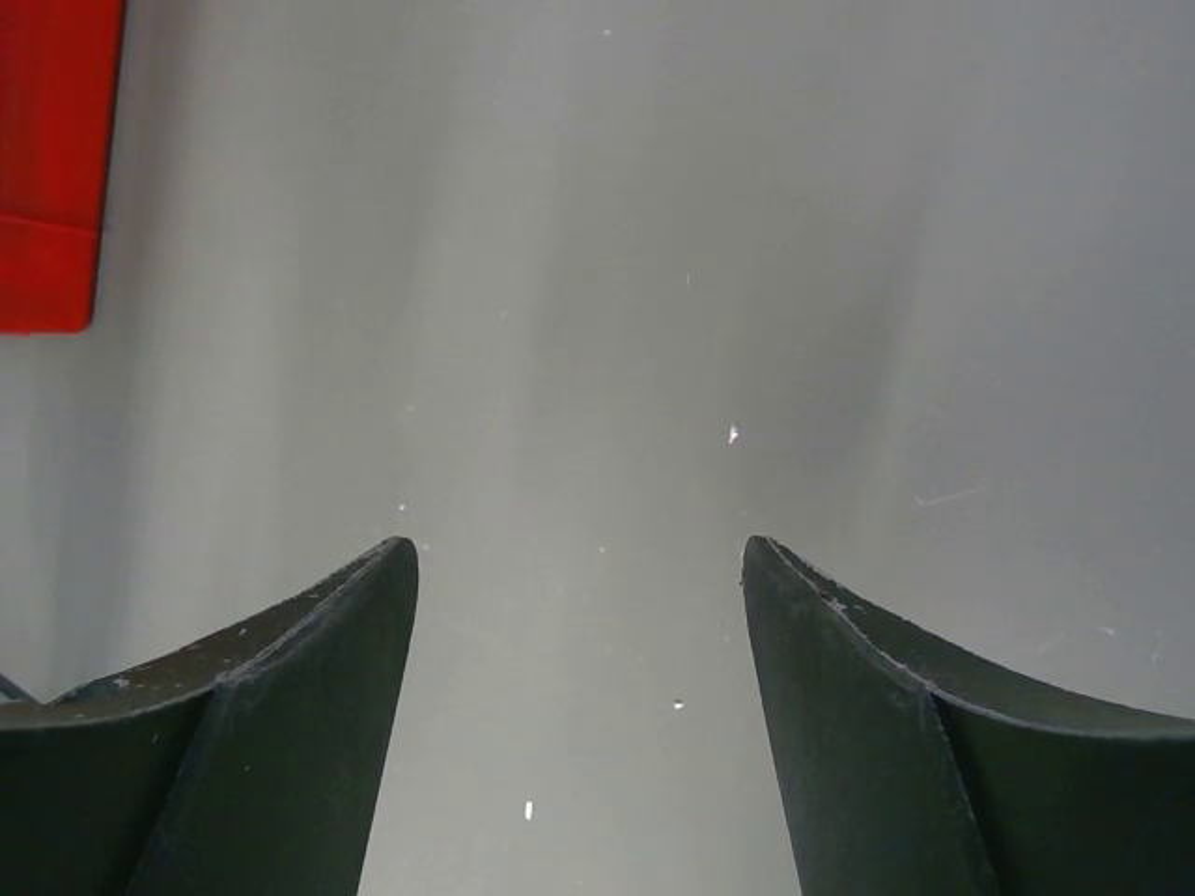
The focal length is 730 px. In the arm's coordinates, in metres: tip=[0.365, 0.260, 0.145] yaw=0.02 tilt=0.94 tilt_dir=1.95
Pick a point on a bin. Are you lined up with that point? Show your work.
Bin: pixel (47, 168)
Going straight down, the gripper lands at: (736, 504)
Gap right in the picture ≈ -0.352 m
Gap up in the picture ≈ 0.163 m
Picture right, in the arm's axes = (cos(yaw), sin(yaw)) = (cos(0.02), sin(0.02)) = (1.000, 0.020)
Picture up, in the arm's axes = (-sin(yaw), cos(yaw)) = (-0.020, 1.000)
Move = gap right × picture right + gap up × picture up = -0.352 × (1.000, 0.020) + 0.163 × (-0.020, 1.000) = (-0.355, 0.156) m
New position = tip + move = (0.365, 0.260) + (-0.355, 0.156) = (0.010, 0.416) m
Length of the move = √((-0.355)² + 0.156²) = 0.388 m
Lined up (within 0.02 m)? 0.388 ≥ 0.02, so no
